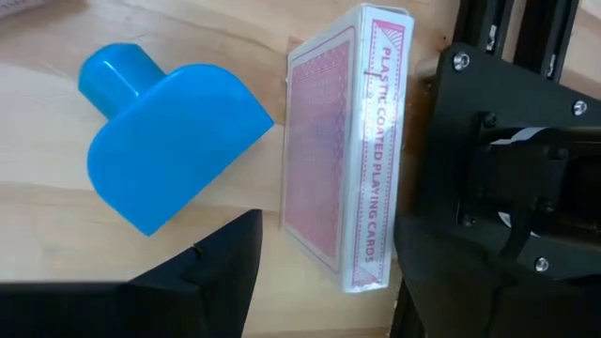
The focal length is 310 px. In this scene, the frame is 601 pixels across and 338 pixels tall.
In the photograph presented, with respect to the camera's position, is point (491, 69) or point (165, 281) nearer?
point (165, 281)

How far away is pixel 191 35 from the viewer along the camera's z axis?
13.0 centimetres

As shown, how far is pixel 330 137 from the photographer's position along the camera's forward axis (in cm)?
10.7

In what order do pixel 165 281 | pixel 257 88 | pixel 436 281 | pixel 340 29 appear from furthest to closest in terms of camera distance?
pixel 257 88, pixel 340 29, pixel 436 281, pixel 165 281

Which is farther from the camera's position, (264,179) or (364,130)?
(264,179)

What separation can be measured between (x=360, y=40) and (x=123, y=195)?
0.088 m

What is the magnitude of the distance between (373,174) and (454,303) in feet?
0.137

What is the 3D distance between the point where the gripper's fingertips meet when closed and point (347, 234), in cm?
1.3

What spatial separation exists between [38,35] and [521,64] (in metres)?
0.254

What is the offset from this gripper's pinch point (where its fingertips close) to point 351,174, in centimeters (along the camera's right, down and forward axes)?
(0.5, -1.7, -1.4)

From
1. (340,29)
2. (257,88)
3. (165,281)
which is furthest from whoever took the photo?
(257,88)

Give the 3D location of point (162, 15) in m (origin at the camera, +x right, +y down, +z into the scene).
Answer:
(-0.057, -0.063, 0.125)

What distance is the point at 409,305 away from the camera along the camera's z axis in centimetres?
18.2

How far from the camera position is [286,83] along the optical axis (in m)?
0.147

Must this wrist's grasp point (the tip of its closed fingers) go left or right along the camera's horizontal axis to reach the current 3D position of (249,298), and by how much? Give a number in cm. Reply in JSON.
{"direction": "left", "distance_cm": 2.6}

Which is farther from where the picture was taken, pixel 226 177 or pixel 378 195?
pixel 226 177

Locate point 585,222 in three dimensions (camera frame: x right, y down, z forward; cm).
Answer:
(10.8, 2.0, 11.5)

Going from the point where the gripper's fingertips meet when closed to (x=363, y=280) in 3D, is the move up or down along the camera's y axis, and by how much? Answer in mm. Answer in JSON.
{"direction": "down", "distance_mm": 18}

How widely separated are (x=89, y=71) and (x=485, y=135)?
184mm

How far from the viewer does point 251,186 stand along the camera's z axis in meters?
0.147

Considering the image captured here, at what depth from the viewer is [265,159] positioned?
148 millimetres

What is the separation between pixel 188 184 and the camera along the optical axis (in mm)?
104

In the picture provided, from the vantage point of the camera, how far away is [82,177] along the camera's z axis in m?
0.122

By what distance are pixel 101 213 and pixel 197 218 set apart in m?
0.038

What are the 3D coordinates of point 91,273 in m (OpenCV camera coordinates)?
(-0.088, 0.044, 0.128)

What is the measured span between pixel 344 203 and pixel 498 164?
93 mm

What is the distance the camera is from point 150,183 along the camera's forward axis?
99mm
